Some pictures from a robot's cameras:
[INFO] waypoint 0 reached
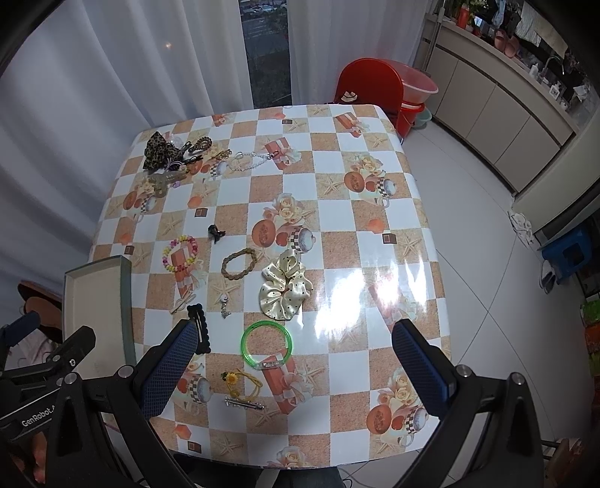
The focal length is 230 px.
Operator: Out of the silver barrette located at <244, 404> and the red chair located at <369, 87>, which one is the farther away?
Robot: the red chair
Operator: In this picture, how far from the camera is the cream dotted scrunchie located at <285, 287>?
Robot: ~13.7 inches
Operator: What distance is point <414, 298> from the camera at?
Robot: ~13.3 inches
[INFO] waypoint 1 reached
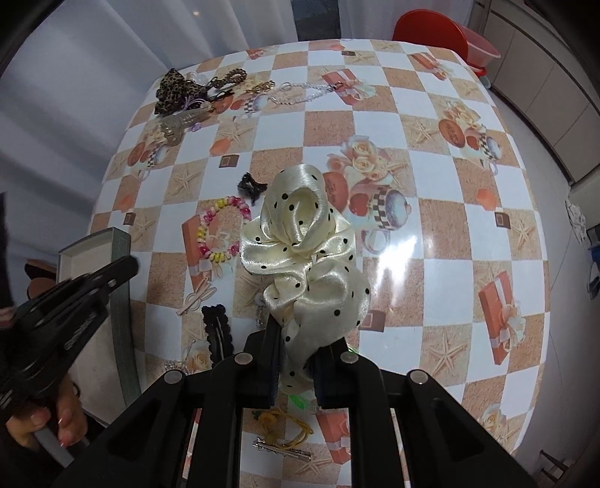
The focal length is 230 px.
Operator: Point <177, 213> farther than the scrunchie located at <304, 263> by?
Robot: ~6.5 inches
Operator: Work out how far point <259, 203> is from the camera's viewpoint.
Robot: ~9.7 inches
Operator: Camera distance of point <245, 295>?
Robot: ~9.0 inches
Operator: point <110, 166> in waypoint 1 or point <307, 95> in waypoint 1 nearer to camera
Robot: point <307, 95> in waypoint 1
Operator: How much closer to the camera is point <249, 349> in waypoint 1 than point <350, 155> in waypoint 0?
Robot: 14.6 inches
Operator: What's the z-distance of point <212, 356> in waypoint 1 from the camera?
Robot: ~8.5 inches
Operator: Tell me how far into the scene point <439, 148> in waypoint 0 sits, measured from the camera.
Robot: ~48.5 inches
